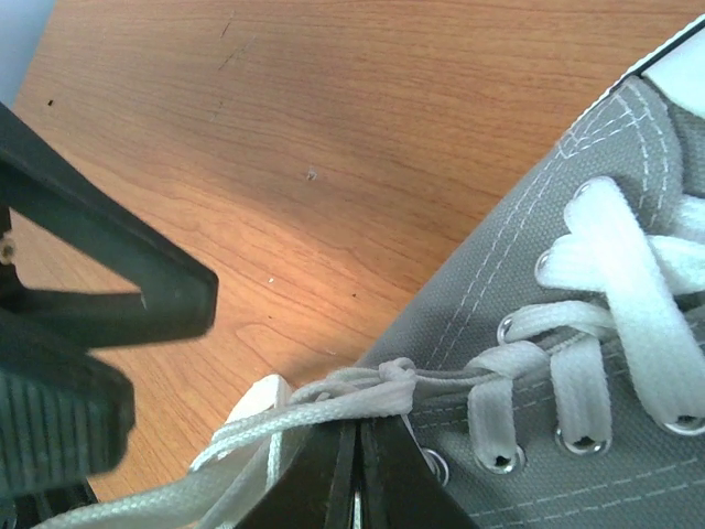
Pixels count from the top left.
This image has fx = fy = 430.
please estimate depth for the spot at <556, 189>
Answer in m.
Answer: about 0.091 m
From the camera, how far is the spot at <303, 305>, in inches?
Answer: about 7.0 in
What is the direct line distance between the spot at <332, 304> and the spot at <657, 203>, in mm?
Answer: about 117 mm
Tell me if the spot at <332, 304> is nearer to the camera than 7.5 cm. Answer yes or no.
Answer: no
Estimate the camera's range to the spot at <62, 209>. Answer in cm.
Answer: about 8.5 cm
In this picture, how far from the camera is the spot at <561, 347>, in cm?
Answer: about 7.2 cm
